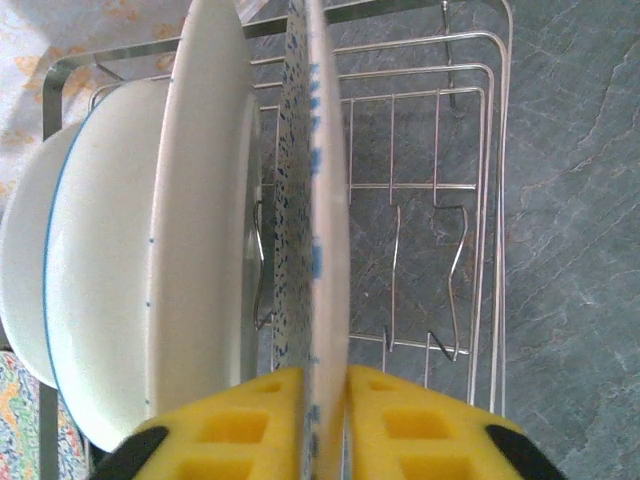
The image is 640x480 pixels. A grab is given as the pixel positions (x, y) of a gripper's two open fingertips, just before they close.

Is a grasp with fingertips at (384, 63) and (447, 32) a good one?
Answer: No

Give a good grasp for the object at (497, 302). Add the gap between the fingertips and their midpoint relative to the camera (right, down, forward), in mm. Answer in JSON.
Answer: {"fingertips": [[447, 19], [495, 162]], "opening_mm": 90, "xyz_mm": [86, -86, 226]}

